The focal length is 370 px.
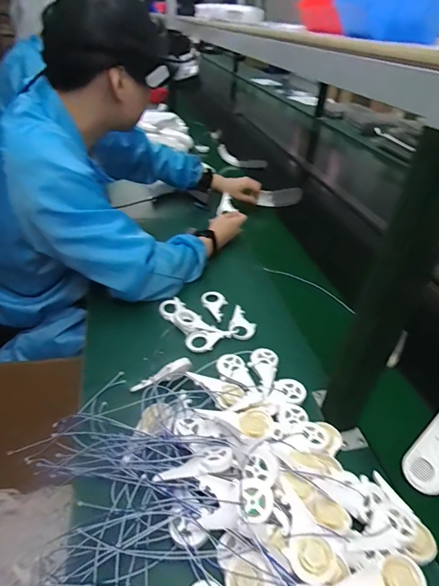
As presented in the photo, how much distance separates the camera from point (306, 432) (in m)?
0.489

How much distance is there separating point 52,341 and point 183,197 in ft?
1.901

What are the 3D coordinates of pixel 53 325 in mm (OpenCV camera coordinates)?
(-369, 72, 833)

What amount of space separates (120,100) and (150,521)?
71.9 centimetres

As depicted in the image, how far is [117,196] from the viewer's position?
101.8 cm

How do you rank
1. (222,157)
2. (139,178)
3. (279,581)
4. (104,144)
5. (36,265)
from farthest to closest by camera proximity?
(222,157)
(139,178)
(104,144)
(36,265)
(279,581)

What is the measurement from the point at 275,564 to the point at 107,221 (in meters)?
0.538

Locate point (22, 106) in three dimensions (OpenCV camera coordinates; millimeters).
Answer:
(-326, -306, 618)

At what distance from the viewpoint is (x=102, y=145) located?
0.835m

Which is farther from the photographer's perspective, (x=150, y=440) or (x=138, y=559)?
(x=150, y=440)

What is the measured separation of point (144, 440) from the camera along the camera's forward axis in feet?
1.584

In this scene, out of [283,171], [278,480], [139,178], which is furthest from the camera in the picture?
[283,171]

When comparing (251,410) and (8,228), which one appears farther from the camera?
(8,228)

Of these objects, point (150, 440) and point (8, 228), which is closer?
point (150, 440)

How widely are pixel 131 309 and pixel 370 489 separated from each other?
49.7 centimetres

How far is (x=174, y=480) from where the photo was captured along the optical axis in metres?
0.438

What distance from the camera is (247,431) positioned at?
0.457 metres

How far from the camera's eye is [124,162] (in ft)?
3.149

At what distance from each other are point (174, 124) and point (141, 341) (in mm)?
1359

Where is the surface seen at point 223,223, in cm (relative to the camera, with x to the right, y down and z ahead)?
(1.0, -17.2, 92.6)

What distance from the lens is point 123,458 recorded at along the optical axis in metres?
0.469

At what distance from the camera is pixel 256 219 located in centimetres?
115.2

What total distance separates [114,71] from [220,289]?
0.444m
